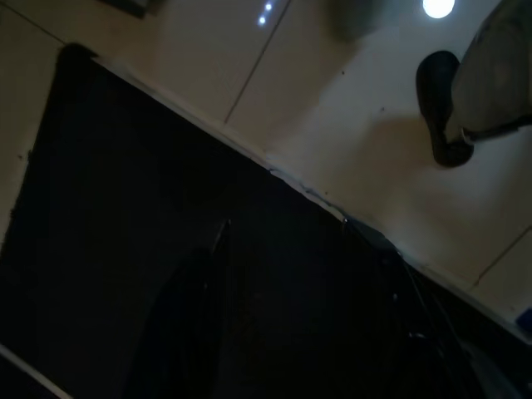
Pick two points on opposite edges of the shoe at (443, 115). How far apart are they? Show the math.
True size ≈ 19.1 cm
Opposite edges: (433, 52), (452, 167)
Apparent size = √((452 − 433)² + (167 − 52)²) = 117 px
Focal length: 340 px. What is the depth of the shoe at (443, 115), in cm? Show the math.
Depth = focal length × true size ÷ apparent size = 340 × 19.1 ÷ 117 = 55.5 cm
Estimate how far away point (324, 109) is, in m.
0.598
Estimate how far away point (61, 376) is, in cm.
92.5
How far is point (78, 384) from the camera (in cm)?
91.8
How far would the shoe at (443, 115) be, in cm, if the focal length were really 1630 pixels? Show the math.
Depth = focal length × true size ÷ apparent size = 1630 × 19.1 ÷ 117 = 266.1 cm
